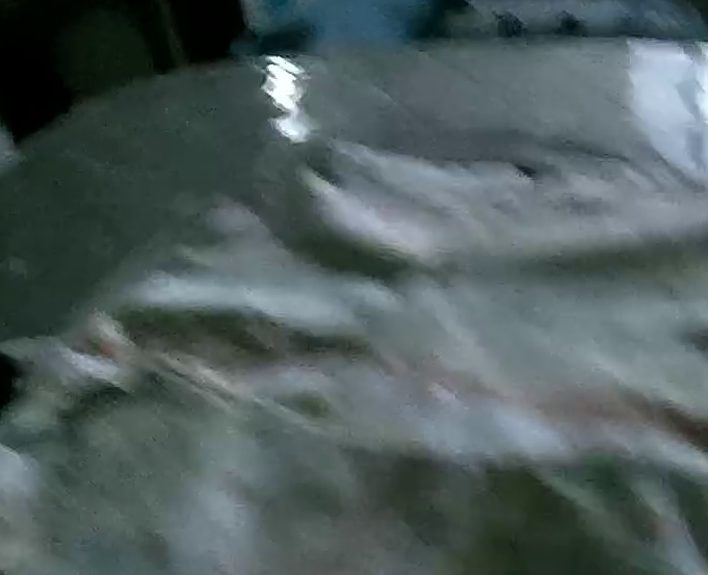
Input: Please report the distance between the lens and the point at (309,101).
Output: 598 millimeters
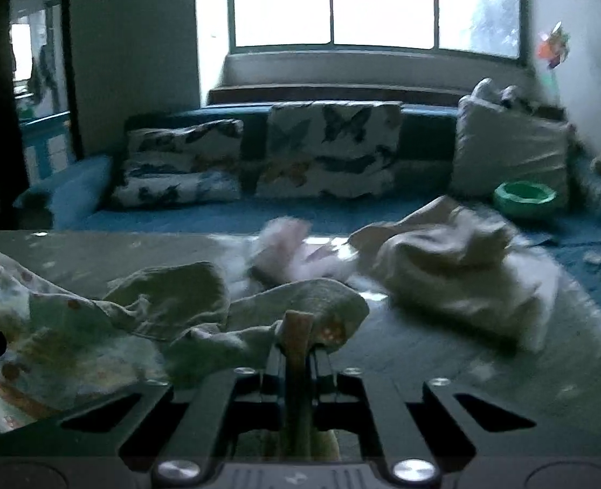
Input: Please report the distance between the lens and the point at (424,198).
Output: 1676 millimeters
